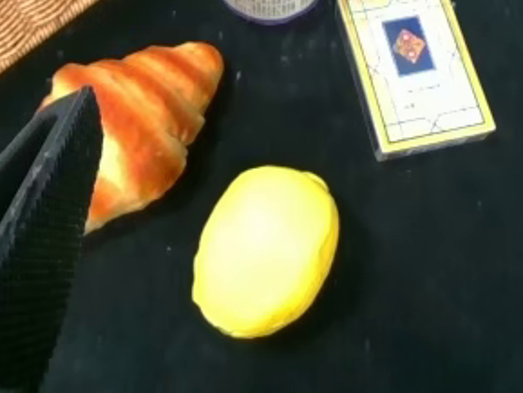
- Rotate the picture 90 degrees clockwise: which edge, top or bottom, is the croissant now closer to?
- top
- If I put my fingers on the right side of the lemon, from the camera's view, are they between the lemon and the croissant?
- no
